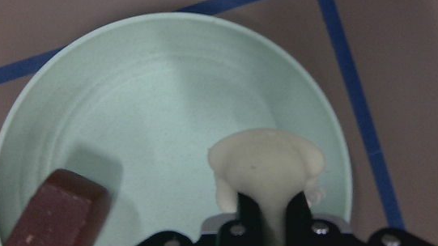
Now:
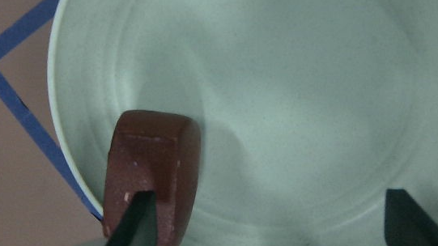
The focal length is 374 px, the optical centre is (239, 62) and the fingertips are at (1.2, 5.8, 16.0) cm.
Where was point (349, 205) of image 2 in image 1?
out of view
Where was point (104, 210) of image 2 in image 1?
out of view
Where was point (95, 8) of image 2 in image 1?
[61, 83]
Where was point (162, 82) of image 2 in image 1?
[93, 156]
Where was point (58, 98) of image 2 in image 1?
[3, 148]
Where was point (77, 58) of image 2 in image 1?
[31, 118]
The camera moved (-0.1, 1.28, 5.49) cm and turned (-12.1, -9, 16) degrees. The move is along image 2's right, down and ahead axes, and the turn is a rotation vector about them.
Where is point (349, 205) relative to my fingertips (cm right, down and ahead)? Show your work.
Same point in image 1: out of view, so can't triangulate
Depth by eye ≈ 18.1 cm
Right of the camera = (x − centre x) × depth ÷ focal length = (349 − 239) × 18.1 ÷ 374 = 5.3 cm
Down from the camera = (y − centre y) × depth ÷ focal length = (205 − 62) × 18.1 ÷ 374 = 6.9 cm
From the fingertips = (right, down, depth) − fingertips = (5.3, 6.9, 18.1) − (1.2, 5.8, 16.0) = (4.1, 1.1, 2.1) cm
Between the fingers? no
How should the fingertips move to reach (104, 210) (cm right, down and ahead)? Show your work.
Same point in image 1: out of view, so can't triangulate
Depth by eye ≈ 16.1 cm
Right of the camera = (x − centre x) × depth ÷ focal length = (104 − 239) × 16.1 ÷ 374 = -5.8 cm
Down from the camera = (y − centre y) × depth ÷ focal length = (210 − 62) × 16.1 ÷ 374 = 6.4 cm
From the fingertips = (right, down, depth) − fingertips = (-5.8, 6.4, 16.1) − (1.2, 5.8, 16.0) = (-7.0, 0.6, 0.1) cm
Between the fingers? no
